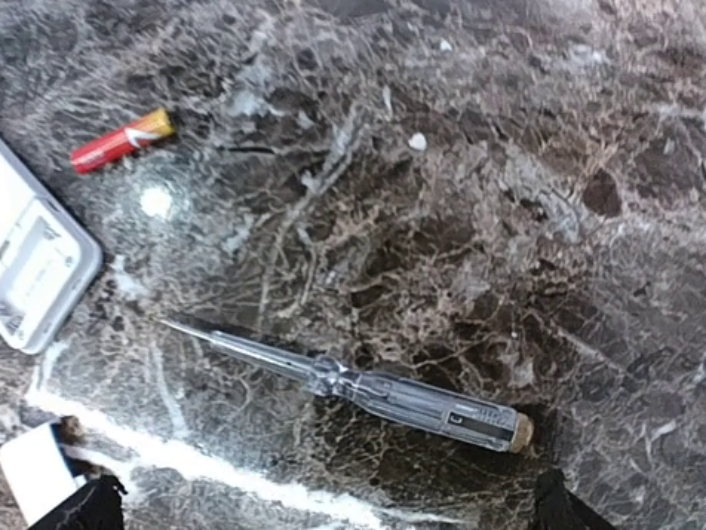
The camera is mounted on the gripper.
Does the red battery at (150,128) fall inside the left half of the frame? Answer: yes
To get the red battery at (150,128) farther from the gripper, should someone slide it left or right in the camera image? Answer: left
